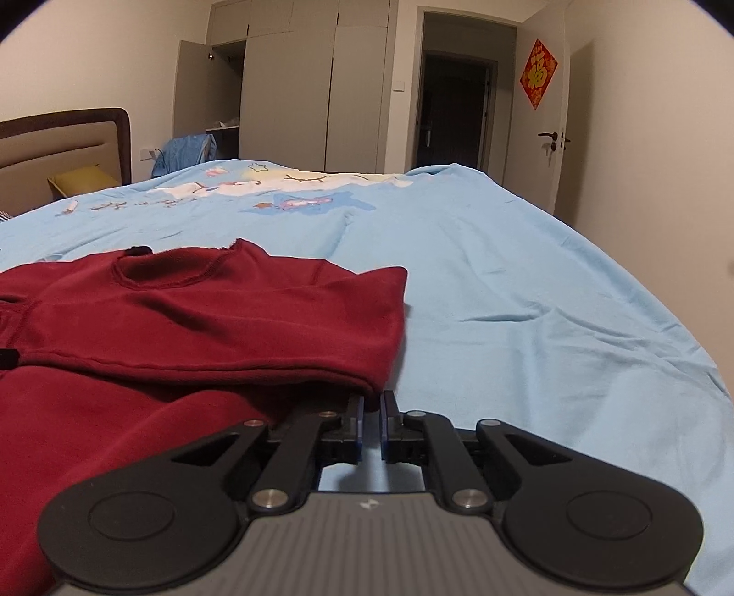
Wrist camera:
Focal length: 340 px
[request] Next, the distance between the blue sheet near x=550, y=321 and pixel x=524, y=401. (Unit: mm) Tell me briefly. Write "n/a" for anything that's not in the picture.
[reply] About 94 mm apart.
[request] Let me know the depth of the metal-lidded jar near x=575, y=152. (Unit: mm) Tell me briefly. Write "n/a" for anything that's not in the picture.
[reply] n/a
[request] Distance of the sweater near x=206, y=321 from camera < 110 mm? (Y/N)
Write "n/a" for anything that's not in the picture.
[reply] N.
[request] Give the pixel coordinates of a door. Write "n/a" for anything that's not in the picture.
[reply] x=536, y=137
